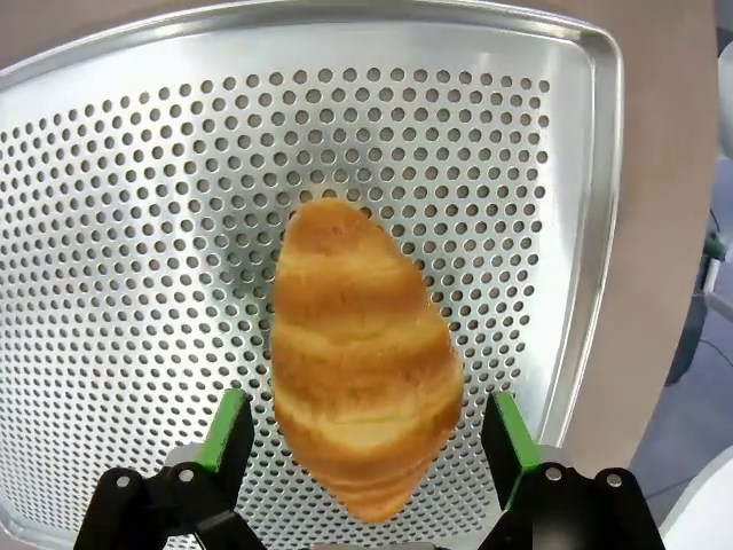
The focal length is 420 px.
Operator: Estimate how far from the lens the golden croissant is. No need to be exact. Spell it out.
Robot: twelve centimetres
Operator: Compared to 3.6 centimetres, is the golden croissant wider? Write 1 for yes and 0 for no.
Robot: 1
